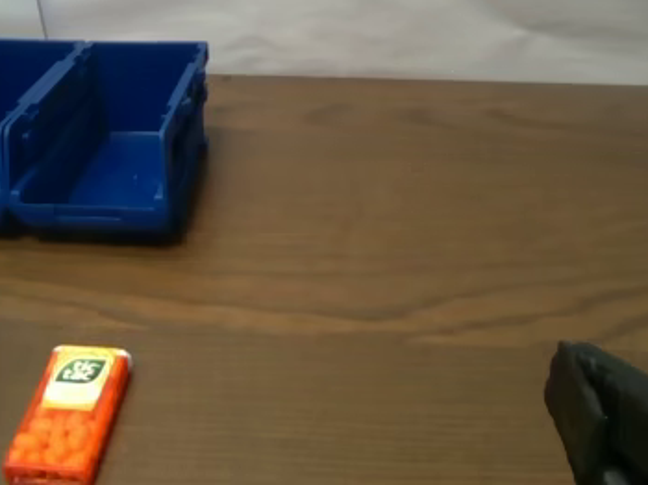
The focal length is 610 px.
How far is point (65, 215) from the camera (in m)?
0.35
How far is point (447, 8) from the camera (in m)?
0.57
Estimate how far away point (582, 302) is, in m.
0.33
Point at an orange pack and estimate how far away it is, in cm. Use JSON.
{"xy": [63, 430], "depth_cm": 24.5}
